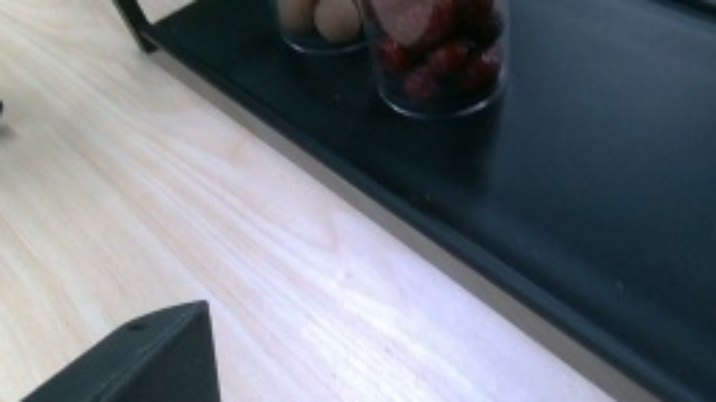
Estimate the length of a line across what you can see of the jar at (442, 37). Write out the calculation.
Real size: about 6.0 cm
Edge pixels: (367, 37), (505, 37)
Size in pixels = 505 - 367 = 138 px
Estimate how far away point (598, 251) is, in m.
0.223
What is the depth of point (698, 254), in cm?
21.9
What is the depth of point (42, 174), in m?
0.295
